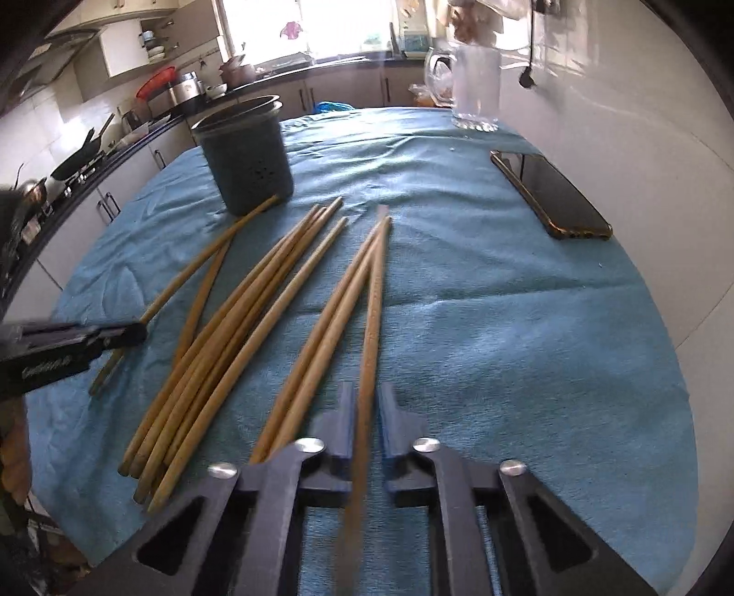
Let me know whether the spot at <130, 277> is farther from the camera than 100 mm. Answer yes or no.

yes

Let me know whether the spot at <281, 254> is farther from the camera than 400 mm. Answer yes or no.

no

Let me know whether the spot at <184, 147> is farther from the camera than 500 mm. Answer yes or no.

yes

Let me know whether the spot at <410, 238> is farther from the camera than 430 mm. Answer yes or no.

no

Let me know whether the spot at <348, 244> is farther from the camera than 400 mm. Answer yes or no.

no

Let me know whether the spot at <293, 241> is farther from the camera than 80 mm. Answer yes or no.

yes

